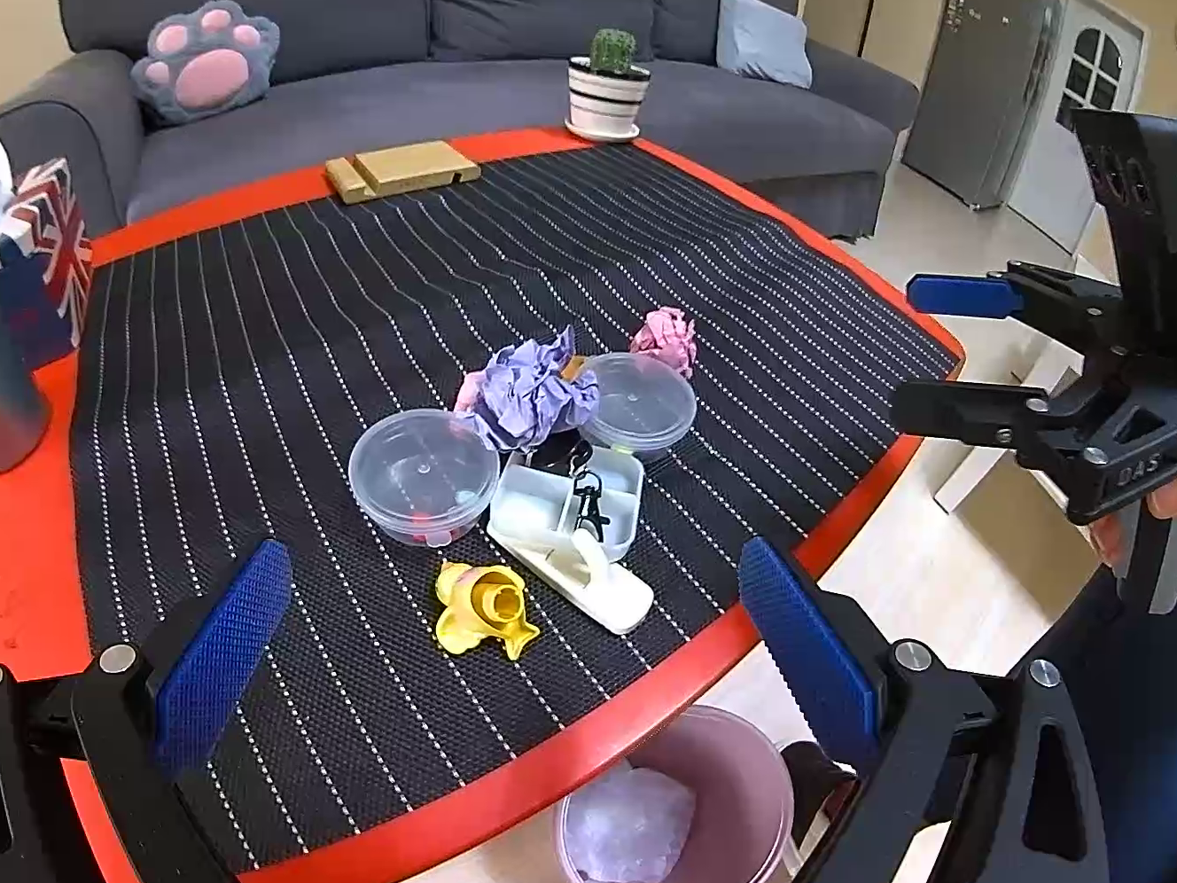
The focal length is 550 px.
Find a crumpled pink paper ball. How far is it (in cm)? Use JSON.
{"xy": [664, 339], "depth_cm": 27.4}
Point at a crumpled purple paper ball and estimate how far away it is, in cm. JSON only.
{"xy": [532, 394], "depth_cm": 20.1}
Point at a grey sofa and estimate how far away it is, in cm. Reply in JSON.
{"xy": [421, 19], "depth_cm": 101.0}
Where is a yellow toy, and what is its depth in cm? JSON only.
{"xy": [483, 606], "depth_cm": 17.3}
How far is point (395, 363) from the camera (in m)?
0.285
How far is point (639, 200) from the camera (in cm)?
46.6
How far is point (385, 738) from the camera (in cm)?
15.5
